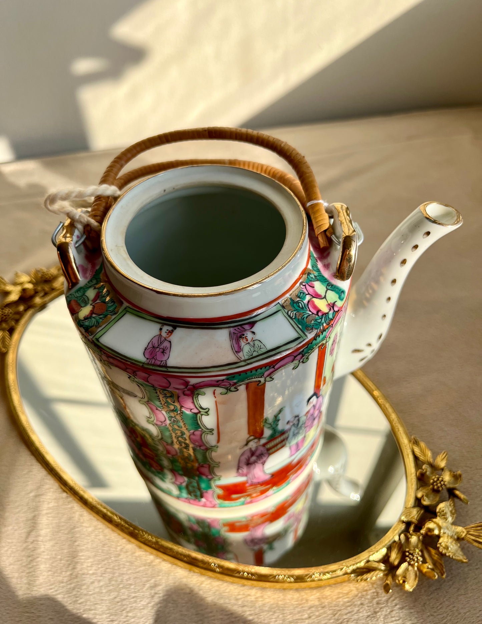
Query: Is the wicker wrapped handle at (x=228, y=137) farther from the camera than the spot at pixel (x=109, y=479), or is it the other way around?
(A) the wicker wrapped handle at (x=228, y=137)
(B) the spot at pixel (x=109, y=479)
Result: (B) the spot at pixel (x=109, y=479)
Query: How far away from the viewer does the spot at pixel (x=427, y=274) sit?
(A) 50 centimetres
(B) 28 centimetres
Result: (A) 50 centimetres
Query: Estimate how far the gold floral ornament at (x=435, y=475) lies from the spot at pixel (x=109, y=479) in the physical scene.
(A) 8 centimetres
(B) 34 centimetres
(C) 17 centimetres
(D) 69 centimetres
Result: (C) 17 centimetres
